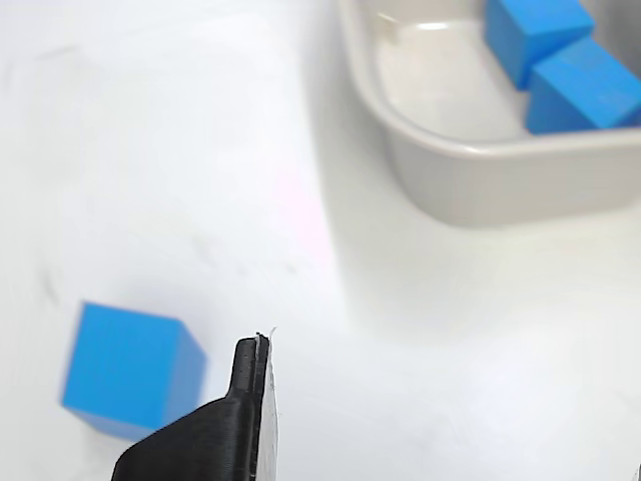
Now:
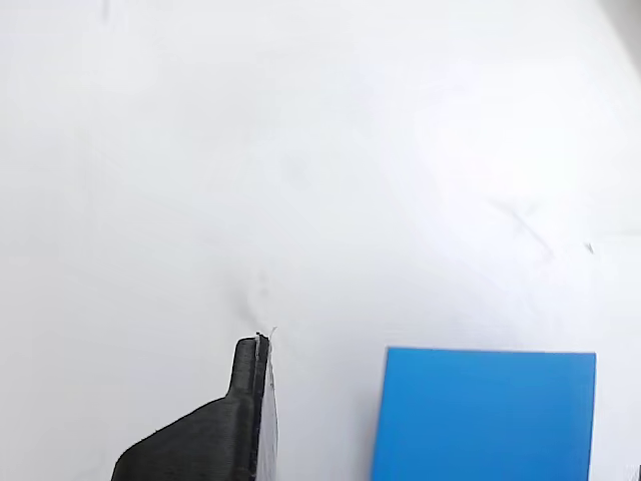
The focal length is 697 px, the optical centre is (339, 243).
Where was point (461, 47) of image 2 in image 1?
[212, 130]
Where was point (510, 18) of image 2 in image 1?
[251, 110]
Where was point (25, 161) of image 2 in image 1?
out of view
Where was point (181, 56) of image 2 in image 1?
[53, 121]
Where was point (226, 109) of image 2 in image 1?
[70, 159]
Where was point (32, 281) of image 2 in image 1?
out of view
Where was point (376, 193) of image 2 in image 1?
[137, 220]
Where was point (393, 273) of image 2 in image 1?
[135, 267]
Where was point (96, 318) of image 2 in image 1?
out of view
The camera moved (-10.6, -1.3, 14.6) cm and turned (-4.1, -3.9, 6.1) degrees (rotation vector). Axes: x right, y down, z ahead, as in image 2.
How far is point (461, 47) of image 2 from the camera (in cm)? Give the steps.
Match in image 1: (212, 130)
Lens distortion: too large to triangulate
Estimated depth ~ 26.3 cm
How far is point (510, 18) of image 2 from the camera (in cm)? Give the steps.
Match in image 1: (251, 110)
Lens distortion: too large to triangulate
Estimated depth ~ 26.4 cm
